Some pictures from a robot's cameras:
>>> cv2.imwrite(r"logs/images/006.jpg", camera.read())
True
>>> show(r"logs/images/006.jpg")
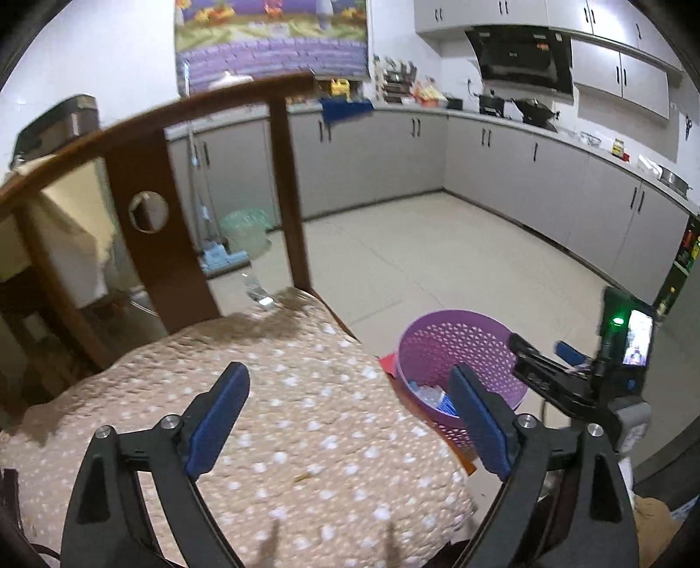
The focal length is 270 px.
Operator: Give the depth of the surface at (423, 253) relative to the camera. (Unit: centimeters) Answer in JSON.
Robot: {"estimate_cm": 140.2}
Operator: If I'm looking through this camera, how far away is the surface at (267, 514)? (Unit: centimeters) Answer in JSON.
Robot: {"estimate_cm": 18.4}
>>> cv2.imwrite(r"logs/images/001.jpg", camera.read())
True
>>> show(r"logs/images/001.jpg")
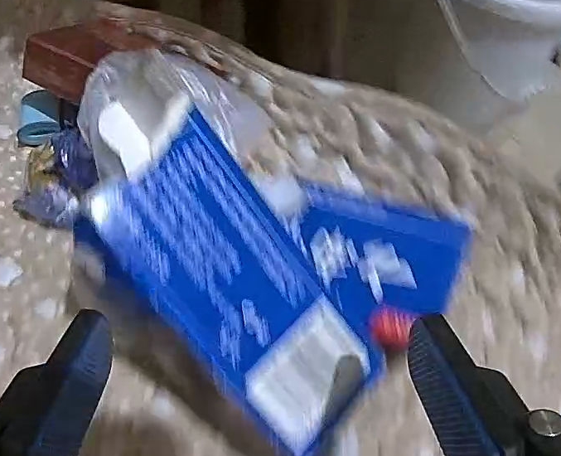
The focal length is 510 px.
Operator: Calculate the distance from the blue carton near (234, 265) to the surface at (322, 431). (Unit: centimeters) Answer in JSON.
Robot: {"estimate_cm": 5.3}
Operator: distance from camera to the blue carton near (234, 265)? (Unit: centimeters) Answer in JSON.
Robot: {"estimate_cm": 13.4}
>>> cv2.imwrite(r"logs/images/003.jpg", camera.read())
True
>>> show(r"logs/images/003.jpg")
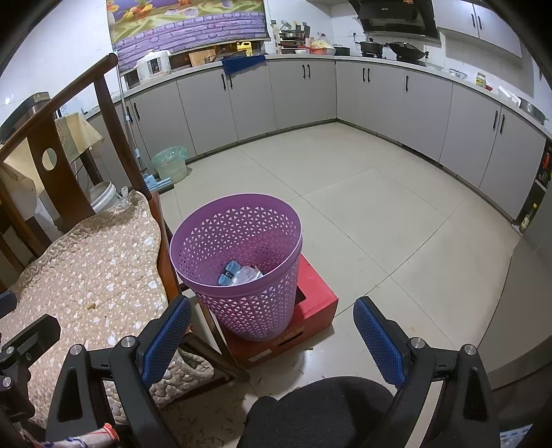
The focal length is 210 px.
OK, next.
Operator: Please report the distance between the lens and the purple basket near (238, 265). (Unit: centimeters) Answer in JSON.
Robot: {"estimate_cm": 48.5}
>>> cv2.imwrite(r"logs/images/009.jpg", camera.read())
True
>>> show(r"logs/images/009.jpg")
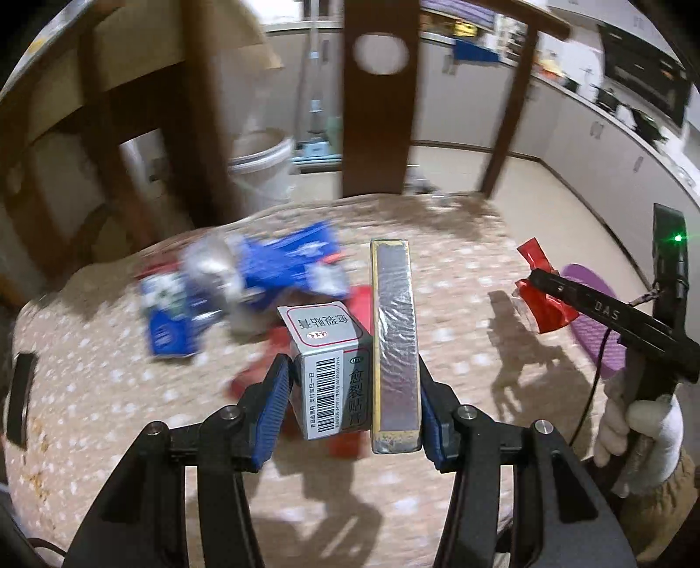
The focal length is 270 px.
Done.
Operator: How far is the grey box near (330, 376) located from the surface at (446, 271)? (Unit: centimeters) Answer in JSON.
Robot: {"estimate_cm": 23.6}
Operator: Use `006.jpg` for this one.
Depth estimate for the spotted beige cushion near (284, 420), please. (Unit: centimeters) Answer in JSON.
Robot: {"estimate_cm": 27.7}
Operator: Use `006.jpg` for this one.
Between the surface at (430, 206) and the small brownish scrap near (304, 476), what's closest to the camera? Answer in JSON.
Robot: {"estimate": "small brownish scrap near (304, 476)"}
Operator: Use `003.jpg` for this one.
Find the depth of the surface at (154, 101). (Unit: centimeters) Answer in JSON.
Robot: {"estimate_cm": 111.4}
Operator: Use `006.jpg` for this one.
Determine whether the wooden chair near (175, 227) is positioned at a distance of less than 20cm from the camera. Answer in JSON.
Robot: {"estimate": false}
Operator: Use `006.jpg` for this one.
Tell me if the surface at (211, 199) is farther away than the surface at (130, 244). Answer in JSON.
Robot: {"estimate": true}
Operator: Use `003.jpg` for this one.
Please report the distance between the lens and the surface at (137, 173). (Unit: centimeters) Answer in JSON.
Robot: {"estimate_cm": 38.1}
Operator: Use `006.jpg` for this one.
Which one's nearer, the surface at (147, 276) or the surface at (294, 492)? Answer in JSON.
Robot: {"estimate": "surface at (294, 492)"}
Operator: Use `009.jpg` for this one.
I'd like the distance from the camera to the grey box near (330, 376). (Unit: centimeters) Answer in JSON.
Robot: {"estimate_cm": 10.7}
